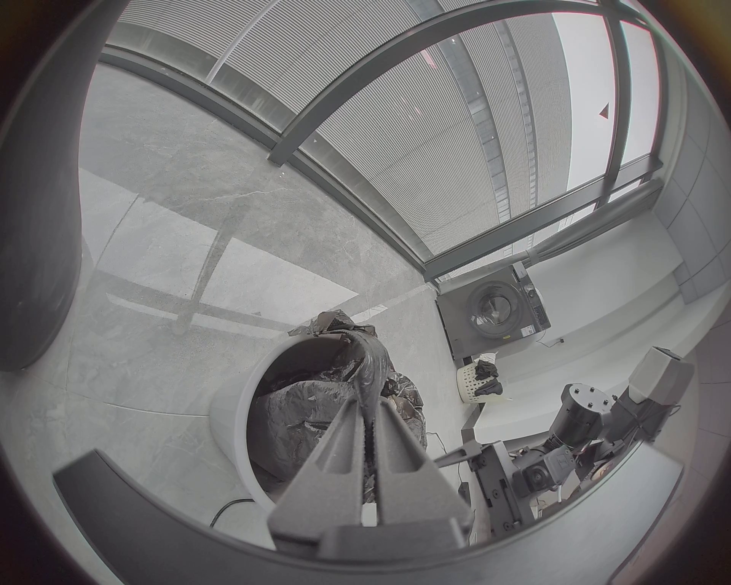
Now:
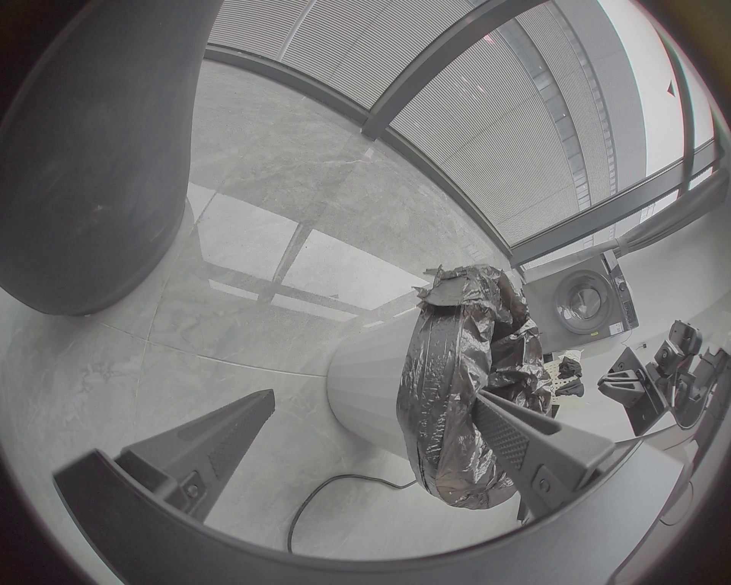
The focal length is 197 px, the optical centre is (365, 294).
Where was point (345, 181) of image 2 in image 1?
[235, 216]
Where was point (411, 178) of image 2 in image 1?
[315, 204]
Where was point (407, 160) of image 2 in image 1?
[315, 184]
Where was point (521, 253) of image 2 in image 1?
[436, 267]
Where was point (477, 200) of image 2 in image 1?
[388, 221]
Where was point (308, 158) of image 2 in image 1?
[198, 195]
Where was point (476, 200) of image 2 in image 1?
[387, 221]
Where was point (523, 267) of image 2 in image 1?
[438, 280]
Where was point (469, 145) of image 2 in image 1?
[378, 170]
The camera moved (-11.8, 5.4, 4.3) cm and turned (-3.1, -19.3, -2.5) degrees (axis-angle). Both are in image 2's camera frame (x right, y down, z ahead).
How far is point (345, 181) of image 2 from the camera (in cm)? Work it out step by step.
Match in image 1: (235, 216)
Lens distortion: too large to triangulate
Estimated depth: about 47.1 cm
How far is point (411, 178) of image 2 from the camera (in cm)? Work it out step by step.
Match in image 1: (315, 204)
Lens distortion: too large to triangulate
Estimated depth: about 72.9 cm
